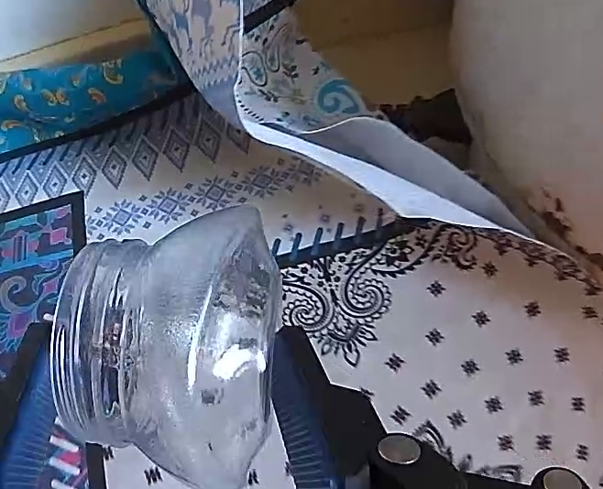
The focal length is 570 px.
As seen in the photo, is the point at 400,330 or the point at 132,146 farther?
the point at 132,146

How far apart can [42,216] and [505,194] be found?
219mm

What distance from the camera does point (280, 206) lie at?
0.26 metres

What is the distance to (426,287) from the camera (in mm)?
238

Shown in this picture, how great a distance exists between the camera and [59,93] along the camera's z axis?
246mm

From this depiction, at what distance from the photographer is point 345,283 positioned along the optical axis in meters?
0.24

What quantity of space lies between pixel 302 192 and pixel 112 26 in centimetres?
13.7

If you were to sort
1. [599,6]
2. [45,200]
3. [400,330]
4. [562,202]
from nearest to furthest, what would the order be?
1. [599,6]
2. [562,202]
3. [400,330]
4. [45,200]

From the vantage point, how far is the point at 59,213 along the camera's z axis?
26.5cm

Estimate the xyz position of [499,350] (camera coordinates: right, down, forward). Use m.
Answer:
(0.083, 0.043, 0.220)

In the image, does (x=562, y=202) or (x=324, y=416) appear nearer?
(x=324, y=416)

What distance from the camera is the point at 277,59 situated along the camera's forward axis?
0.24 meters

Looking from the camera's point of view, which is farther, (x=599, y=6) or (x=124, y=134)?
(x=124, y=134)

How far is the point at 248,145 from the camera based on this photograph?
0.922ft

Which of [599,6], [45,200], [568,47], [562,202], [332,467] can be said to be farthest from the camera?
[45,200]

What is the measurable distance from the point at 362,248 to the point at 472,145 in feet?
0.21

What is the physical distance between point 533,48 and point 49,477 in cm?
23.8

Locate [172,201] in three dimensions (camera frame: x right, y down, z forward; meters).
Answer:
(-0.062, -0.021, 0.266)

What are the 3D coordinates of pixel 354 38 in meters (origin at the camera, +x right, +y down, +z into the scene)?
(0.033, -0.113, 0.303)

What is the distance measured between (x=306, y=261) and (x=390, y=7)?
156mm

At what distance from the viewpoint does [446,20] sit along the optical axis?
0.31 m

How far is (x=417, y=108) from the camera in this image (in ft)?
0.81

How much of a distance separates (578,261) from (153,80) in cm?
19.7
